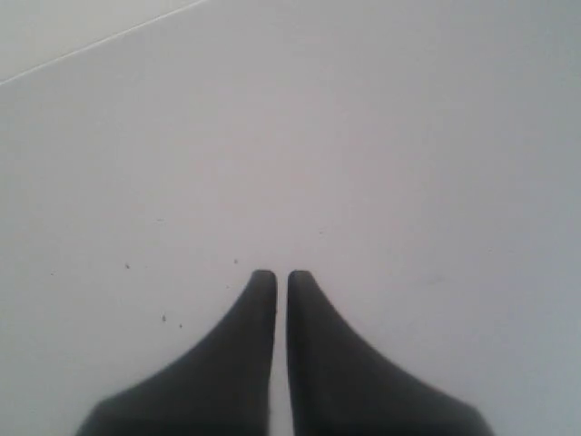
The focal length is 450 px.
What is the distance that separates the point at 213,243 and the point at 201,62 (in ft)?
0.877

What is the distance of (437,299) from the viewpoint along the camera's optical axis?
1.306 ft

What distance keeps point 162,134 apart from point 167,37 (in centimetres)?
17.0

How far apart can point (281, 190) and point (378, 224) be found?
11.0 cm

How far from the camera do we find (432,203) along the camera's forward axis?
0.442 metres

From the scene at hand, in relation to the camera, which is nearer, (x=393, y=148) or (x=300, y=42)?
(x=393, y=148)

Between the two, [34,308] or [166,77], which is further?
[166,77]

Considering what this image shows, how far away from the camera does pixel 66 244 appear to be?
0.510 m

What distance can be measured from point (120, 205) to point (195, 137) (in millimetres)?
118

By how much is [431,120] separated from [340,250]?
17.8 centimetres

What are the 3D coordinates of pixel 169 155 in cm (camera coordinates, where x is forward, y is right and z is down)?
(53.8, -14.4, -5.1)

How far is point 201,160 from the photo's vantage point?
20.66 inches

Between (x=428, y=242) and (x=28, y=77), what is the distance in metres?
0.598

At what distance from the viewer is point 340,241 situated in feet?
1.447

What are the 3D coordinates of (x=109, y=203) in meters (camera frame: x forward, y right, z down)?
(0.524, -0.209, 0.007)

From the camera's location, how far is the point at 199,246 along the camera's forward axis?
1.550ft

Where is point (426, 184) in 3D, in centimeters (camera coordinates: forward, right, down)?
(45.3, 13.9, -1.3)

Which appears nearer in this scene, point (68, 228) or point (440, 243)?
point (440, 243)

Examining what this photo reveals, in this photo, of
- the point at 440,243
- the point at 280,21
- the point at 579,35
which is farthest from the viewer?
the point at 280,21

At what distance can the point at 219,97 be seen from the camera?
565 millimetres

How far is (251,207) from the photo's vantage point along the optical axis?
0.481m

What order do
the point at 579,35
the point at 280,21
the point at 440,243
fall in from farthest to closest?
the point at 280,21
the point at 579,35
the point at 440,243

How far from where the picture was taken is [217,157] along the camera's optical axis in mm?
522
